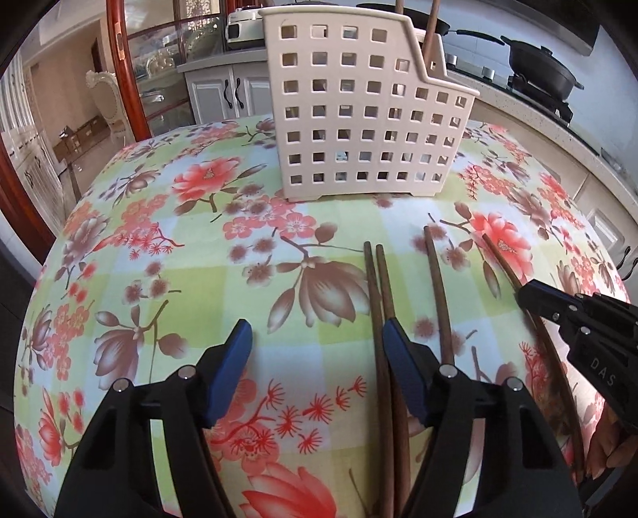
estimated depth of the point at column 168, row 185 - 8.7 inches
estimated depth of the point at column 241, row 312 - 5.5 inches
estimated depth of the point at column 368, row 223 - 7.2 inches
estimated depth of the point at column 156, row 112 - 35.5 inches
estimated depth of the point at column 163, row 269 - 6.2 inches
estimated depth of the point at column 309, row 81 - 4.6 inches
the point at column 191, row 161 observed depth - 9.8 inches
